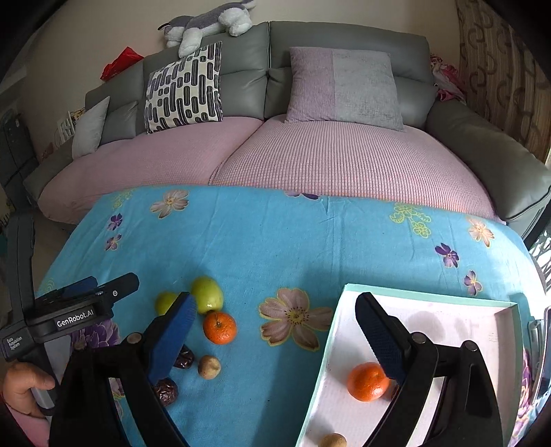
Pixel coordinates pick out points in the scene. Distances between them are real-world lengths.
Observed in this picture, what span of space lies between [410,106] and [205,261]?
912mm

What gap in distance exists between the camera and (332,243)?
278mm

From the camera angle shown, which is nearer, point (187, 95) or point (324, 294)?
point (324, 294)

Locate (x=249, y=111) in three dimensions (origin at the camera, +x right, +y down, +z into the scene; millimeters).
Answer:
(-106, -540, 790)

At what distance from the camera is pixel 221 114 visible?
2.346 ft

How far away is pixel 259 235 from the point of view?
0.30 metres

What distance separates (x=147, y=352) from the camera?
6.1 centimetres

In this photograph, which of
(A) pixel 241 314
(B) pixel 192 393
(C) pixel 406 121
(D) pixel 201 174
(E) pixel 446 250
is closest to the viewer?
(B) pixel 192 393

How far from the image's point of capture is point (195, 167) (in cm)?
49.3

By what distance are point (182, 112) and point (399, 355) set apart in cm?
90.7

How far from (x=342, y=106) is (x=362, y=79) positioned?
0.14 m

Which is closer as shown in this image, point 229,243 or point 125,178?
point 229,243

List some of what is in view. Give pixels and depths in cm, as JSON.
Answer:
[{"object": "orange", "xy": [366, 382], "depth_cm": 13.3}]

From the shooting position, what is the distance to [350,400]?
145mm

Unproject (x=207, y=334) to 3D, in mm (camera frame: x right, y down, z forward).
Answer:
(-68, 100, 192)

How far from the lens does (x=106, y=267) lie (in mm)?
274

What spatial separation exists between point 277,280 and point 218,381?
136mm

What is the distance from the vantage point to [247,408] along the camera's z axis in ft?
0.49
